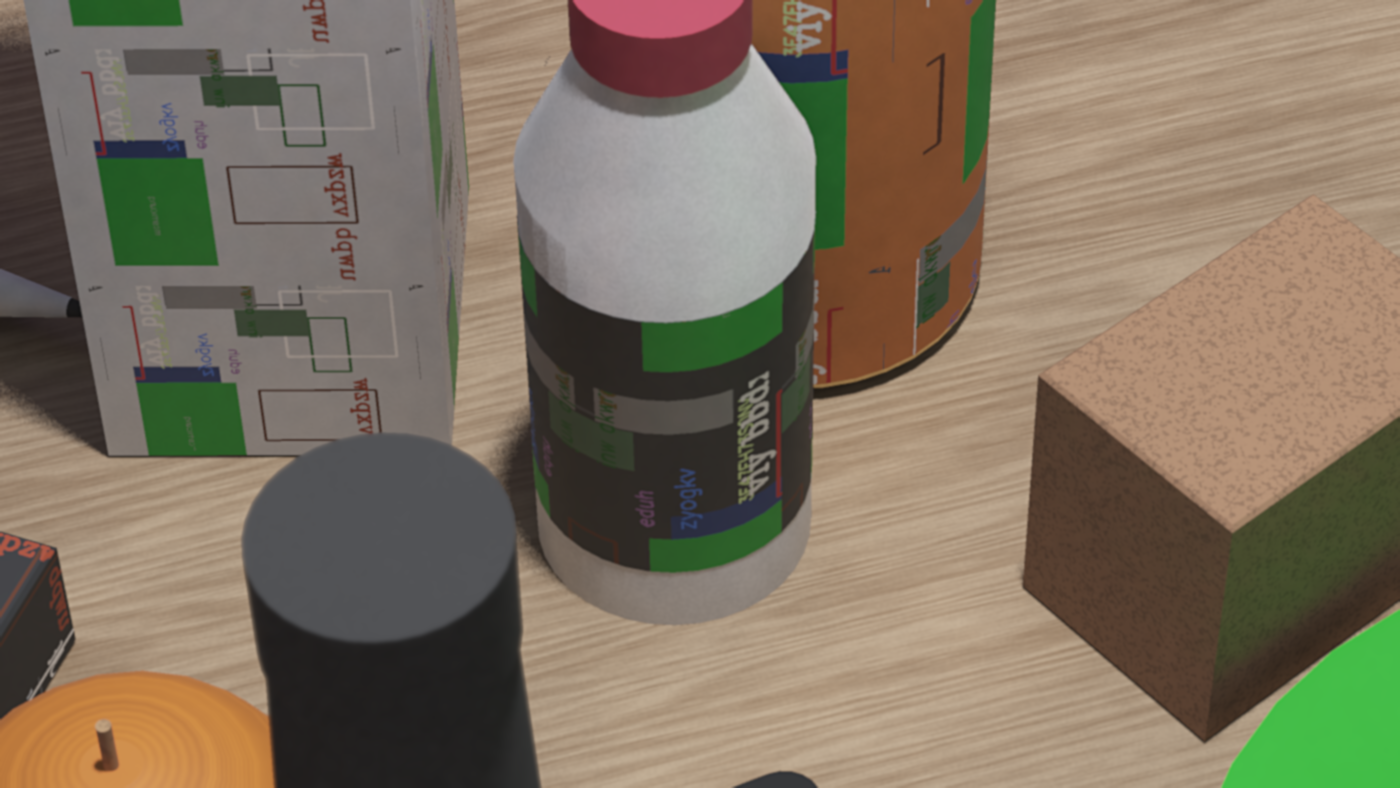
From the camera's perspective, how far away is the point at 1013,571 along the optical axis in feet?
2.387

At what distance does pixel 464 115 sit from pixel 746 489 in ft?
0.481

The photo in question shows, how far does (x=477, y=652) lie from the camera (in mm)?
431

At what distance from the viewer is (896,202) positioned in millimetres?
723

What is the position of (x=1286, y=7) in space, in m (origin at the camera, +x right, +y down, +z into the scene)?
(0.123, -0.081, 0.830)

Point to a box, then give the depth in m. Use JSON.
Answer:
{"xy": [1228, 469], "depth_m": 0.666}

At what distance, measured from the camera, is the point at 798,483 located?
28.04 inches

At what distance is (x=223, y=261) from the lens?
709mm

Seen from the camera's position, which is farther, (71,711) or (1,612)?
(1,612)

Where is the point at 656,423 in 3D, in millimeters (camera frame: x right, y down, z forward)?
(-7, 5, 679)

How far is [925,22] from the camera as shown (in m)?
0.694

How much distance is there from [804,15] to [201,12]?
0.339ft

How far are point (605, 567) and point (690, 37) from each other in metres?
0.123

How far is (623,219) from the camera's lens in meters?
0.649

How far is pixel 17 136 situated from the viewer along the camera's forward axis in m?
0.809

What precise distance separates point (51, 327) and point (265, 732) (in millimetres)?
162

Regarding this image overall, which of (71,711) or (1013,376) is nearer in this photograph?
(71,711)

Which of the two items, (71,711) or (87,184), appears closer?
(71,711)
